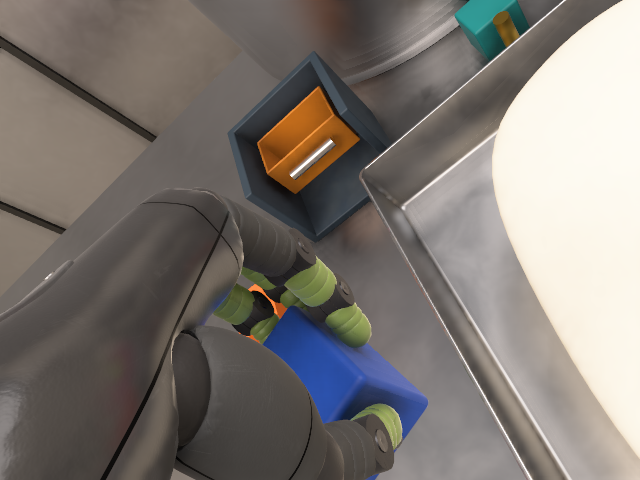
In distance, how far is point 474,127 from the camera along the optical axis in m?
0.493

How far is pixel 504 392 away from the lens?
0.379 metres

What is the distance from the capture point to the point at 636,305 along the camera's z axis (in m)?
0.267

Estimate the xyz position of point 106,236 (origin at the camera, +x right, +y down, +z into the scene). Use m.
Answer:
(-0.048, -0.001, 0.115)

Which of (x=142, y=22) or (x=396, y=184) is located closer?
(x=396, y=184)

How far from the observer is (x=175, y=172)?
901 mm

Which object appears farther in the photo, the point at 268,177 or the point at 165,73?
the point at 165,73

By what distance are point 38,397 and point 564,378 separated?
1.273 feet

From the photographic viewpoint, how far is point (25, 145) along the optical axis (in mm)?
1613

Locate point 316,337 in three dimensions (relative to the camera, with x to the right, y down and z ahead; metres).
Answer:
(-0.001, 0.036, 0.187)

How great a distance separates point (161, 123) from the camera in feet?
5.550

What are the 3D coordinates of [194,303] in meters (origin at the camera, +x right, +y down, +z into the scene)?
(-0.026, 0.013, 0.106)

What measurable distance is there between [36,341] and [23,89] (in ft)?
5.575

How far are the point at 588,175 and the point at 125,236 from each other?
28.8cm

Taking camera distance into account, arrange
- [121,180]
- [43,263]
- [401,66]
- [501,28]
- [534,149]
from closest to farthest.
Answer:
[534,149], [501,28], [401,66], [121,180], [43,263]

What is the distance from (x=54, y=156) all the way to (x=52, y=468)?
1.835 metres

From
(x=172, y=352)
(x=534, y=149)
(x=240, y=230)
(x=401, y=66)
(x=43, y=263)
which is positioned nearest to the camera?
(x=172, y=352)

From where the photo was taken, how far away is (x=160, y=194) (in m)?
0.133

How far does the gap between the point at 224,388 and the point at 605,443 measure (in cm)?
34.8

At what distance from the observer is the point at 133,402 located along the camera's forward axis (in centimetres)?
7.9

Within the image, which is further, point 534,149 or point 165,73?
point 165,73

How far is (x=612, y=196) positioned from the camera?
29.4cm

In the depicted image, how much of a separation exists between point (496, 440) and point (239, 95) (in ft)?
2.238
